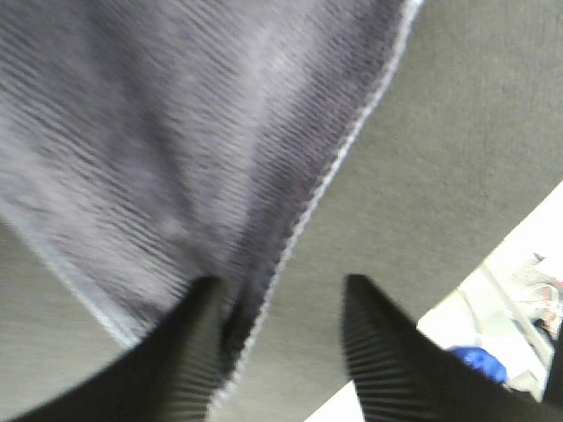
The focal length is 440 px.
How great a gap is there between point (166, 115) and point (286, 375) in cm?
16.7

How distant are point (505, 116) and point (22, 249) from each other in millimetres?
164

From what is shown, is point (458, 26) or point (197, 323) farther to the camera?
point (458, 26)

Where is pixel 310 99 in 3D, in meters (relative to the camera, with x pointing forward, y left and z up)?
(0.126, -0.008, 0.032)

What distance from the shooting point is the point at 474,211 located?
17.8 centimetres

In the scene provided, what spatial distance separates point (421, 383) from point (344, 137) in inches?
3.28

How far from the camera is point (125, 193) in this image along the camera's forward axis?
123 millimetres

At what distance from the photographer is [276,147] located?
0.133 m

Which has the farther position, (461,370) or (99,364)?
(99,364)

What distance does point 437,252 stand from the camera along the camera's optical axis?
0.191 meters

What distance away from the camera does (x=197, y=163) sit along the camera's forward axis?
12.7cm

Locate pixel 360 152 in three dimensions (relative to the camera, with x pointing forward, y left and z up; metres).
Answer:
(0.146, -0.026, 0.019)

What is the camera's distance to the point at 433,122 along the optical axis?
0.143 metres

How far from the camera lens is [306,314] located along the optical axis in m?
0.202

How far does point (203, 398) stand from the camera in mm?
99

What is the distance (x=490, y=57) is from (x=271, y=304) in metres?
0.124

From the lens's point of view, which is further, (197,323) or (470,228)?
(470,228)
